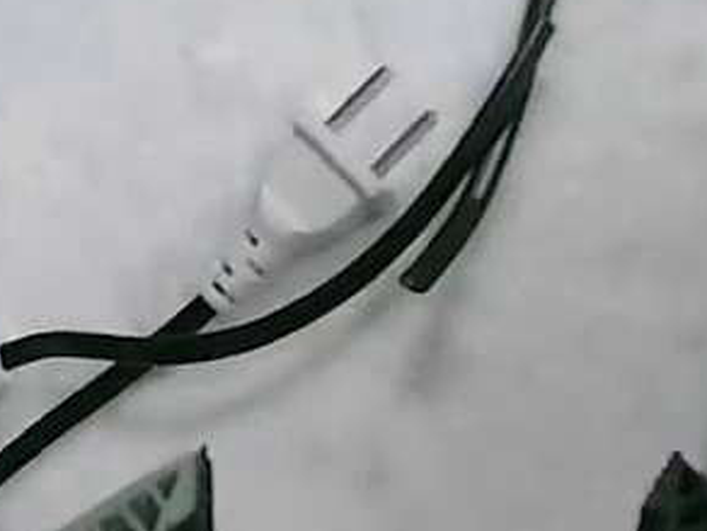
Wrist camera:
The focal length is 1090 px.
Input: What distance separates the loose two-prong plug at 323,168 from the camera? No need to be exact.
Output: Roughly 0.20m.
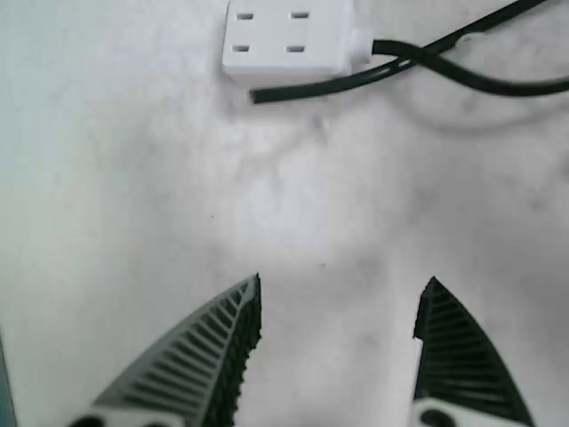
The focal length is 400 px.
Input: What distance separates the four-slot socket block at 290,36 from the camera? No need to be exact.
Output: Roughly 0.14m.
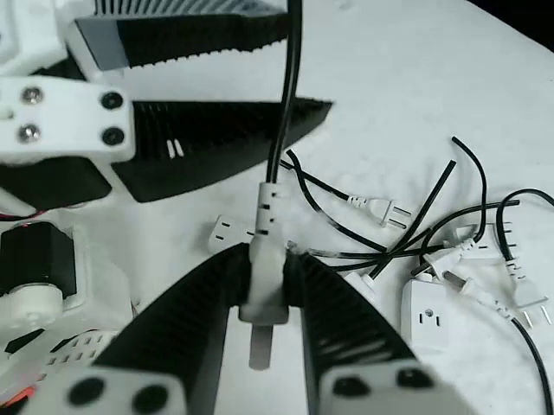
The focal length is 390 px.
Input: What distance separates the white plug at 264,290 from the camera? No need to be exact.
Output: Roughly 0.12m.
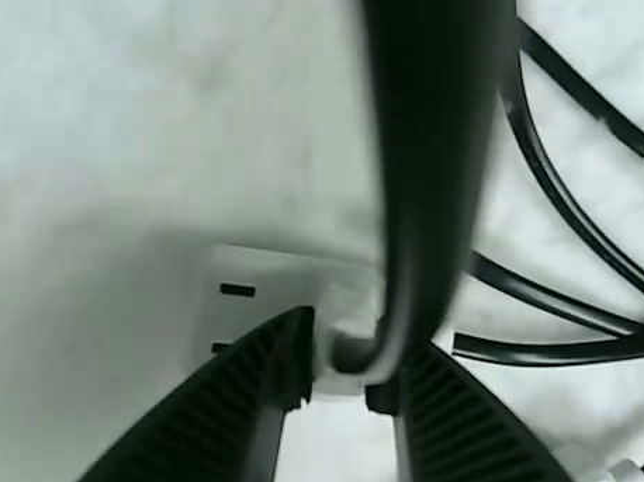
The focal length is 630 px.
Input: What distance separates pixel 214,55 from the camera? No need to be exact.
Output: Roughly 0.13m.
